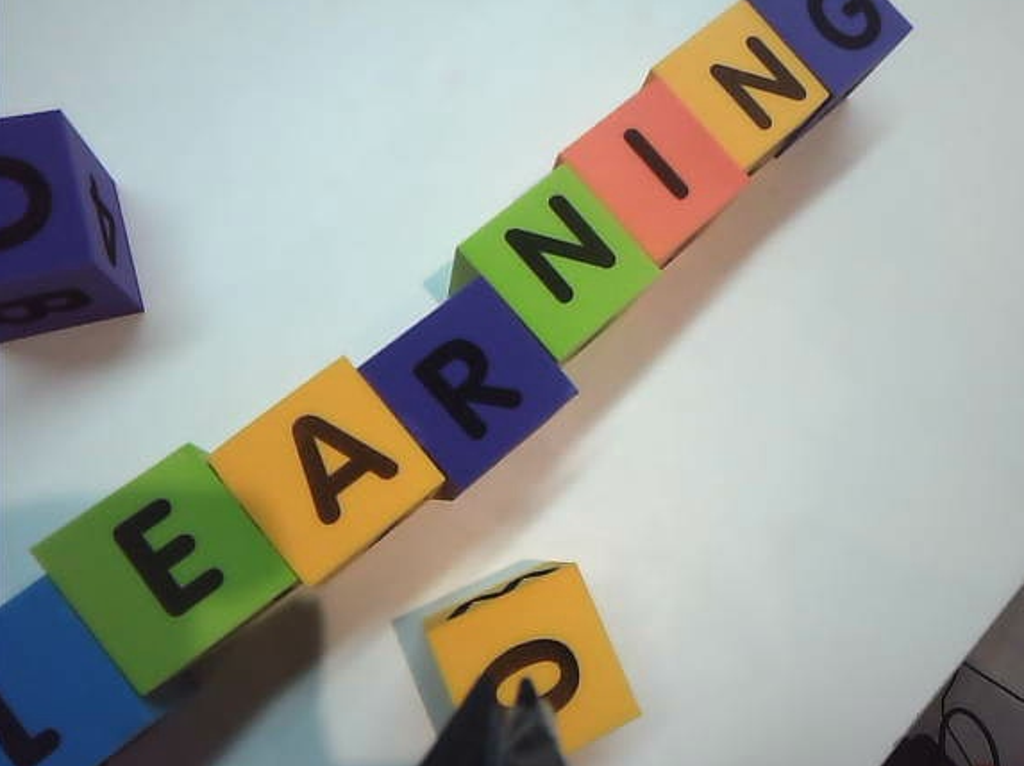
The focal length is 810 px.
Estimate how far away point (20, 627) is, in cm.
21.6
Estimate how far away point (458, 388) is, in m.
0.24
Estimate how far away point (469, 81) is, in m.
0.33
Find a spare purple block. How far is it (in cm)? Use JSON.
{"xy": [58, 225], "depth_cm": 24.1}
